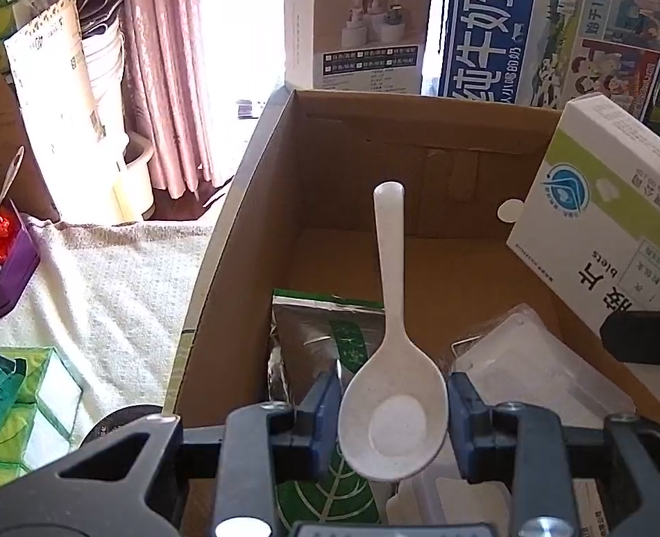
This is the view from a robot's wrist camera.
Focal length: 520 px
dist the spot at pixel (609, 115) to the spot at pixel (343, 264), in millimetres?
283 mm
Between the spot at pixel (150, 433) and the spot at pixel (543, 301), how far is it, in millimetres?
350 mm
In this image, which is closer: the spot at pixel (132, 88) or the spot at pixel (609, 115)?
The spot at pixel (609, 115)
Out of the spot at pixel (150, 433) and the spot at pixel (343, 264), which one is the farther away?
The spot at pixel (343, 264)
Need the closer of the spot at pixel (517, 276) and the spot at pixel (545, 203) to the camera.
The spot at pixel (545, 203)
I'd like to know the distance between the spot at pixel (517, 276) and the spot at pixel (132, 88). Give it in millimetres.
1453 mm
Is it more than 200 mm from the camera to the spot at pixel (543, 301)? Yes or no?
Yes
